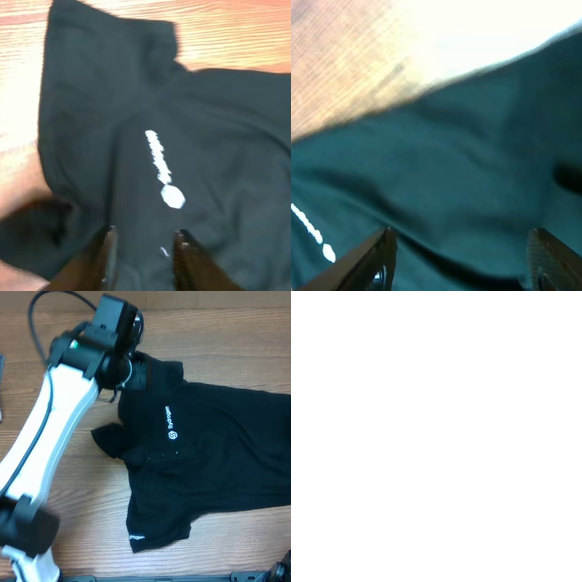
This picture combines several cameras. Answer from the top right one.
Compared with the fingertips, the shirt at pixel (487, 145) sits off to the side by 2.0 centimetres to the right.
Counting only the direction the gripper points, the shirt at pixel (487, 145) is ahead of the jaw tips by 11.6 centimetres.
